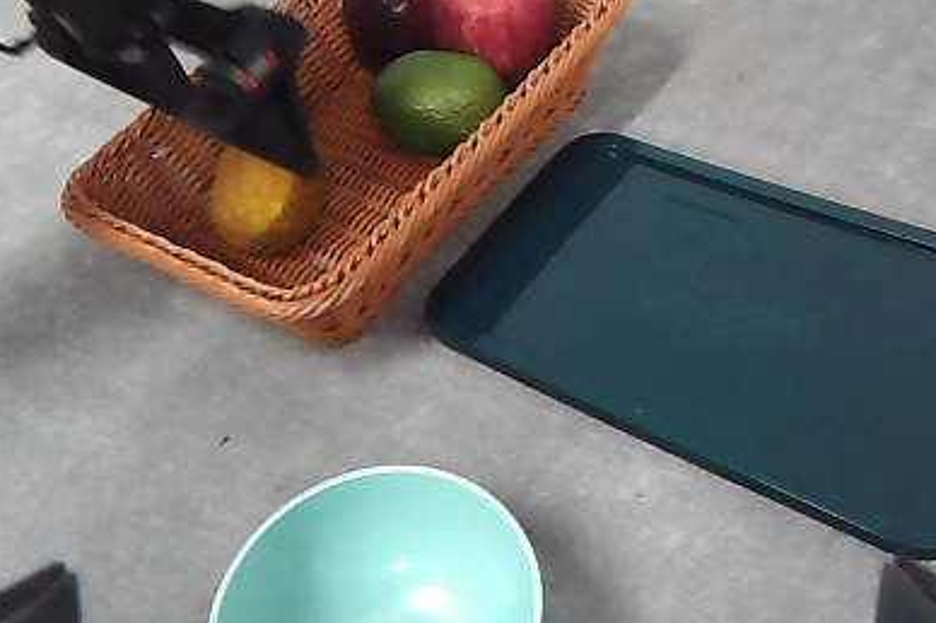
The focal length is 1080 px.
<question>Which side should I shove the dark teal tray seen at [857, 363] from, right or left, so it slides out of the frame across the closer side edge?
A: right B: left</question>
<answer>B: left</answer>
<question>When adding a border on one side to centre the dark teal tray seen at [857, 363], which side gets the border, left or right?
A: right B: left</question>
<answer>A: right</answer>
